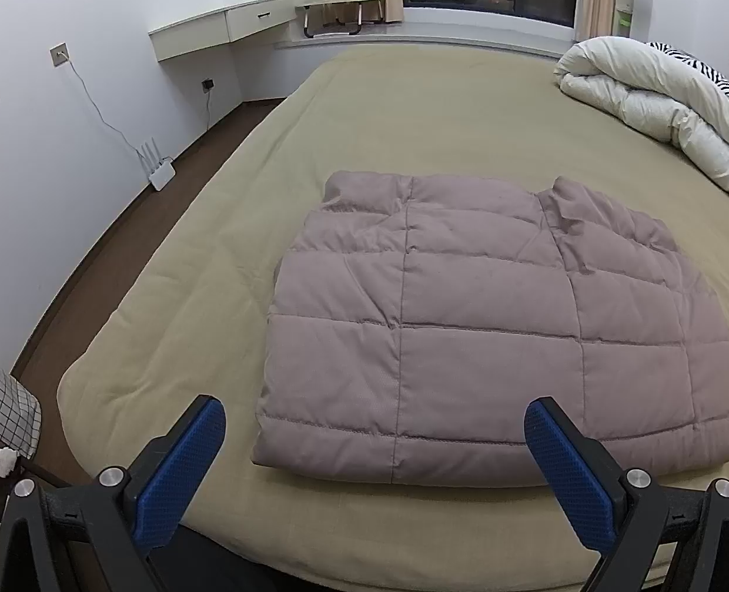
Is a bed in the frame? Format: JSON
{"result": true}
